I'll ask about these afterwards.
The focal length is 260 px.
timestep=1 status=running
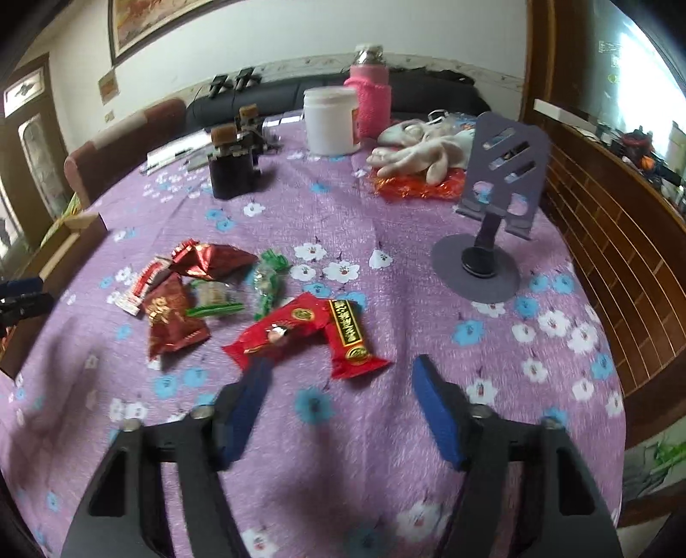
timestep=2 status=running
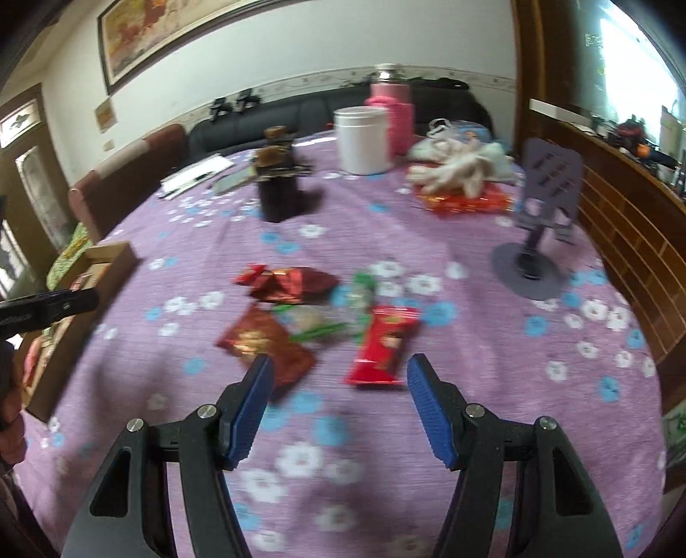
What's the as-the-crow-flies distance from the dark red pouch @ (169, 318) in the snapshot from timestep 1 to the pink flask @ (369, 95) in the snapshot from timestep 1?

430 millimeters.

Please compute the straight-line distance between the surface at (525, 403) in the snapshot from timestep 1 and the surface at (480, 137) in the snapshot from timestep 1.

176 millimeters.

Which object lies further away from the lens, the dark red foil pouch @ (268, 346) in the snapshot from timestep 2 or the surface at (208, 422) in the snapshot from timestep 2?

The dark red foil pouch @ (268, 346) in the snapshot from timestep 2.

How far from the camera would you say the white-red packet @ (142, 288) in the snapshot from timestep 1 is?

194 millimeters.

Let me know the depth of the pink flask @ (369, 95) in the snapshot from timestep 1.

353 millimeters.

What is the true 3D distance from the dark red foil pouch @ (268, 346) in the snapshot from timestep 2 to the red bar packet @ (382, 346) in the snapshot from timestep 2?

76 millimeters.

